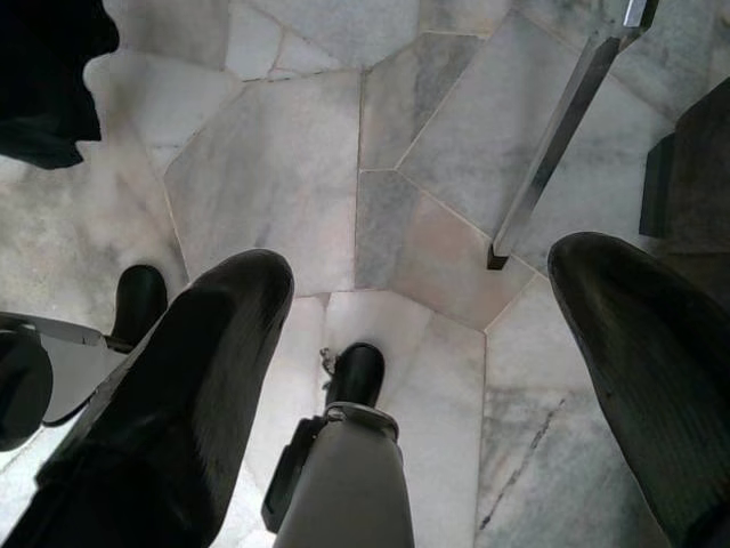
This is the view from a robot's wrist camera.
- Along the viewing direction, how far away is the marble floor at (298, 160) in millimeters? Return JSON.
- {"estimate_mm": 667}
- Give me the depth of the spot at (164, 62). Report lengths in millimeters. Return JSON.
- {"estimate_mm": 661}
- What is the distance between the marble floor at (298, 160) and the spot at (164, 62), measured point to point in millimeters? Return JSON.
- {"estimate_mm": 237}
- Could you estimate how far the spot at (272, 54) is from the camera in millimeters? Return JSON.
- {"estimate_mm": 664}
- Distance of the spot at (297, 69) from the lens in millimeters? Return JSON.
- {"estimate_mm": 665}
